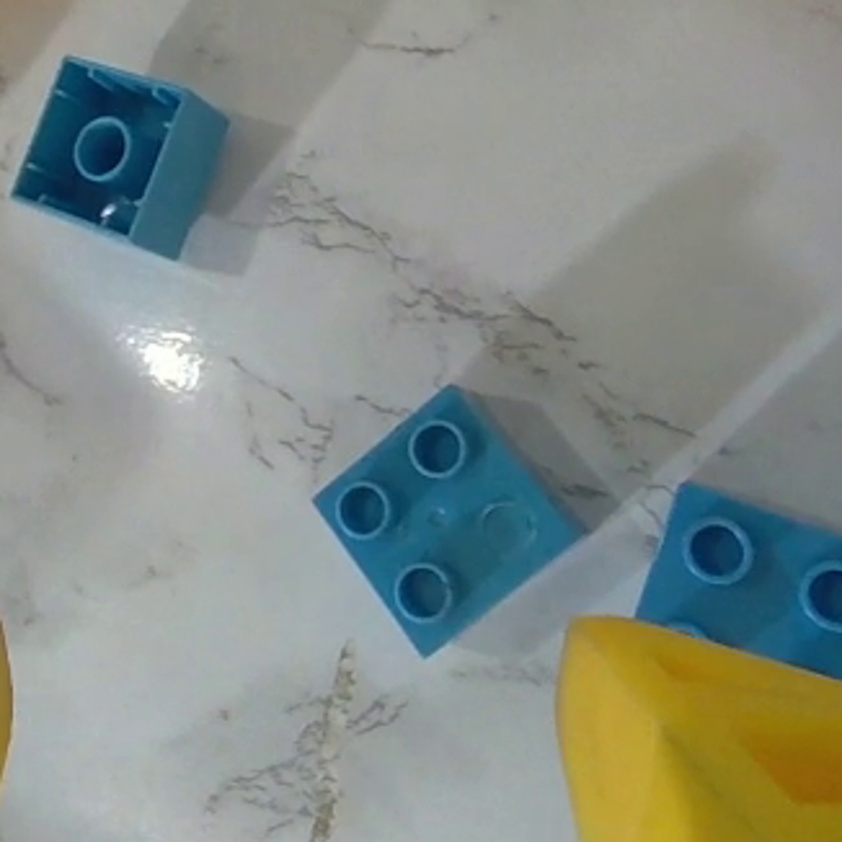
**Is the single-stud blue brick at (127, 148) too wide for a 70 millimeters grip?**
no

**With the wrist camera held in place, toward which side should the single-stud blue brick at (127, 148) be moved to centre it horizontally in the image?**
right

